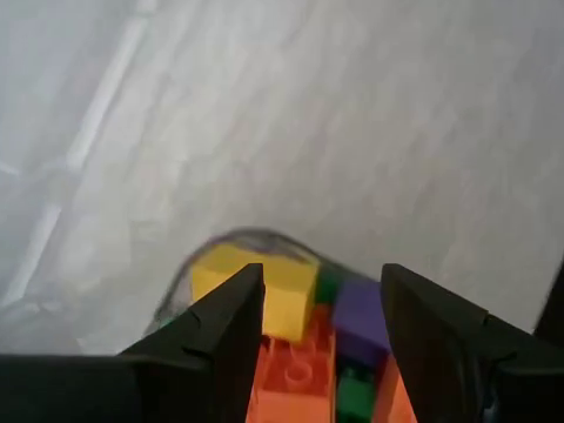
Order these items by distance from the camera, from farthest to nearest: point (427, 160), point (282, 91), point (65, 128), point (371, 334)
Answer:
point (427, 160) > point (282, 91) > point (65, 128) > point (371, 334)

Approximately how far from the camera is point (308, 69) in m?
0.249

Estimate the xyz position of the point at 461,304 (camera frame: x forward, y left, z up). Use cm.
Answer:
(7.7, -3.6, -1.9)

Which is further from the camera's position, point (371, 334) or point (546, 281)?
point (546, 281)

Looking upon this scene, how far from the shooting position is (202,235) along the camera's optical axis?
0.779 ft

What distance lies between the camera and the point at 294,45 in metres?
0.246

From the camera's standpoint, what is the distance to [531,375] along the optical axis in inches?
1.87

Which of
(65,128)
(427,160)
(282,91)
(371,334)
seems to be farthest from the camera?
(427,160)

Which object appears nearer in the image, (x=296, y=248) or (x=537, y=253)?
(x=296, y=248)

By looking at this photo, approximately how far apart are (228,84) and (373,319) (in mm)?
163

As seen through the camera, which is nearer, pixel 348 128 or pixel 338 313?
pixel 338 313

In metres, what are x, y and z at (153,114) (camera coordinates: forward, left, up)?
(0.229, 0.078, 0.059)

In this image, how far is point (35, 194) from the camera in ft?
0.709

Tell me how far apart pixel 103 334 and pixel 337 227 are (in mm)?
161

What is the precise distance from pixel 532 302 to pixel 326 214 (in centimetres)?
18.0

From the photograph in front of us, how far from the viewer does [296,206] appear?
250 mm

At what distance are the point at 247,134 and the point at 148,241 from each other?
9.0 centimetres

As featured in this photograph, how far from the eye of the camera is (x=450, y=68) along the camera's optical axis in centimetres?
27.2

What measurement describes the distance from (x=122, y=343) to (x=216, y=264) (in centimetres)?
8.9

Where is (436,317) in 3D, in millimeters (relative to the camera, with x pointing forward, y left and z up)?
(71, -29, -20)

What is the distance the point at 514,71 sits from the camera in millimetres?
283

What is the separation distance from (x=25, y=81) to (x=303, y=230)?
0.613 ft

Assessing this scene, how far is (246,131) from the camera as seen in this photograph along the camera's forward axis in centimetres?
24.2
